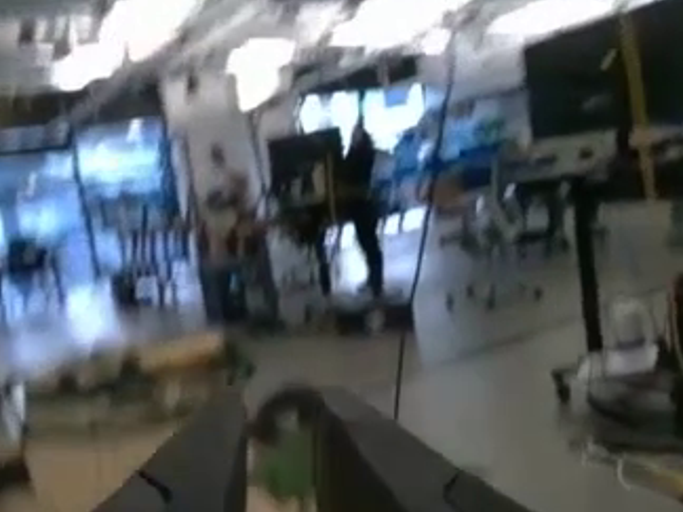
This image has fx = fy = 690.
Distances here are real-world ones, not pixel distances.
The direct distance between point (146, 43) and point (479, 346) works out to 319 centimeters.
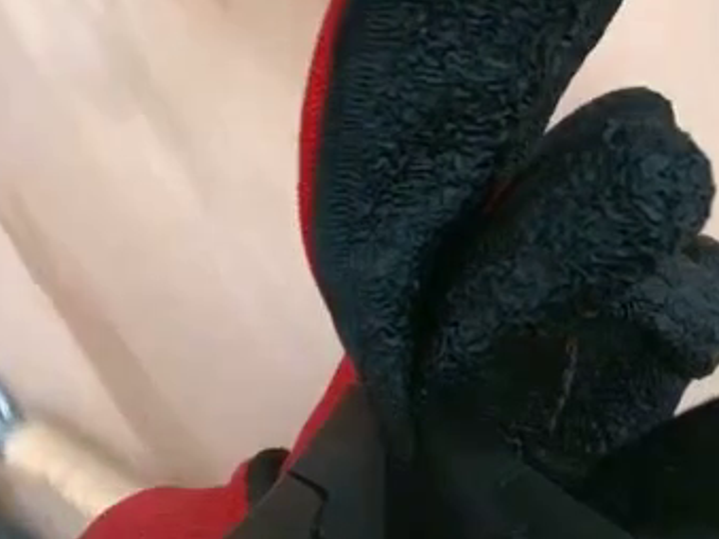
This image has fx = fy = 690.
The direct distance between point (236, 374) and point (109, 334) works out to 5 centimeters.
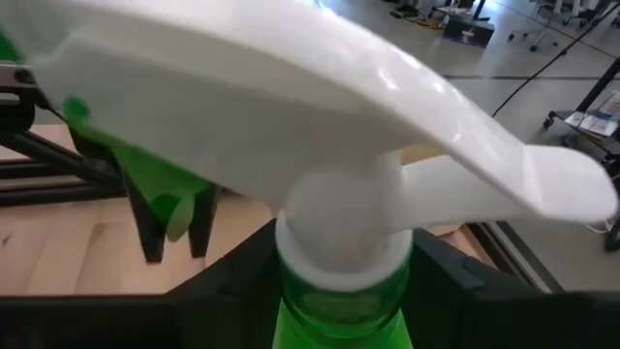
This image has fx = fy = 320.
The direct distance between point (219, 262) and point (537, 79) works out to 383 centimeters.
